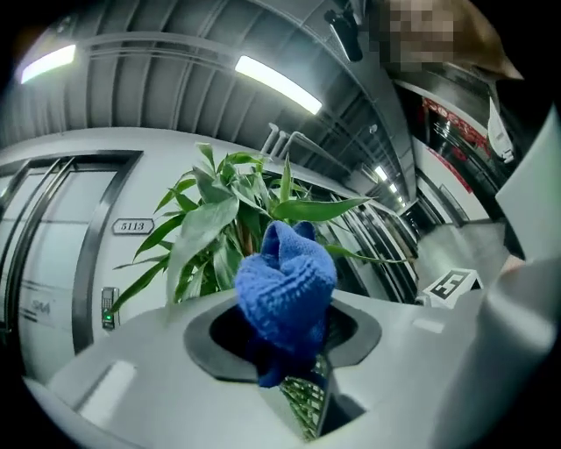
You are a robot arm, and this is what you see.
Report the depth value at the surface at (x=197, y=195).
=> 87.8cm
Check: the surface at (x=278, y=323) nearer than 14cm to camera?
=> yep
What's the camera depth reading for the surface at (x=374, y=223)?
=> 281.5cm
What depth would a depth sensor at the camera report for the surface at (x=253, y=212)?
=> 21.6cm
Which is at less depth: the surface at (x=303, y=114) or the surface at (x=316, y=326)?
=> the surface at (x=316, y=326)
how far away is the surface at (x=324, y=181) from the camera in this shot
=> 259.7cm
